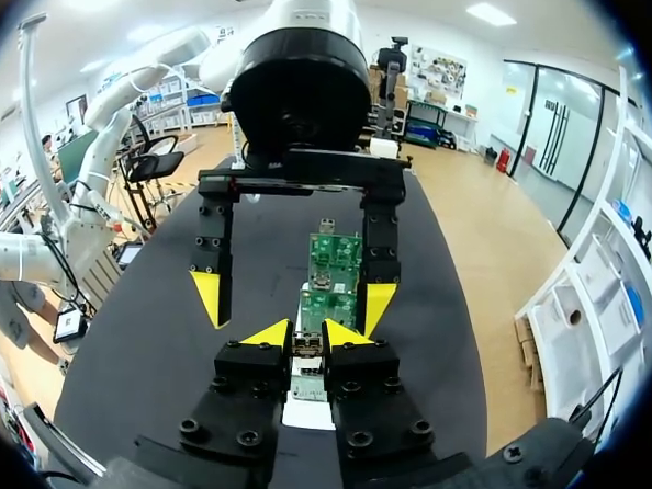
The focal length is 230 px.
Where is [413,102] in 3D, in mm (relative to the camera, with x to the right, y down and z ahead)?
(1436, -2278, 3048)

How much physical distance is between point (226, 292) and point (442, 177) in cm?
286.7

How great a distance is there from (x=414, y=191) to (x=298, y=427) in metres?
0.64

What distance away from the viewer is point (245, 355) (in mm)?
75

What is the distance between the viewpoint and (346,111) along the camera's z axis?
95mm

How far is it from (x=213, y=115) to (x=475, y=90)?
15.950ft

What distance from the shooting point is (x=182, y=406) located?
20.4 cm

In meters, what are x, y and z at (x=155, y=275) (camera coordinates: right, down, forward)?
(-0.326, 0.063, 0.356)

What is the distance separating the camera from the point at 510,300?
3.934 ft

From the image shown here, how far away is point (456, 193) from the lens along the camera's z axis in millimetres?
2178

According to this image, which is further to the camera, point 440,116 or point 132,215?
point 440,116

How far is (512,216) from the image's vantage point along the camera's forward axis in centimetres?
198.4

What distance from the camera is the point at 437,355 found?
11.29 inches

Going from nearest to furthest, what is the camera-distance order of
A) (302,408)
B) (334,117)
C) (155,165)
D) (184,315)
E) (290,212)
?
(334,117), (302,408), (184,315), (290,212), (155,165)

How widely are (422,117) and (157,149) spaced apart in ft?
12.76

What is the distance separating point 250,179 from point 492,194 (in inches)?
120.25

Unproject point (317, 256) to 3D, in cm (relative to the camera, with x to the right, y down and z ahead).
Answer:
(-0.9, 1.3, 26.8)

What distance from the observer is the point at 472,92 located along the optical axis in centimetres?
282.8

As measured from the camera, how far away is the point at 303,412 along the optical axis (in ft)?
0.73

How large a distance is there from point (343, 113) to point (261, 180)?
0.237ft

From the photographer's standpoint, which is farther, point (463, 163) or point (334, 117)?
point (463, 163)

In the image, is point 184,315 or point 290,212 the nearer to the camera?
point 184,315

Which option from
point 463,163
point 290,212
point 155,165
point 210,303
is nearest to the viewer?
point 210,303
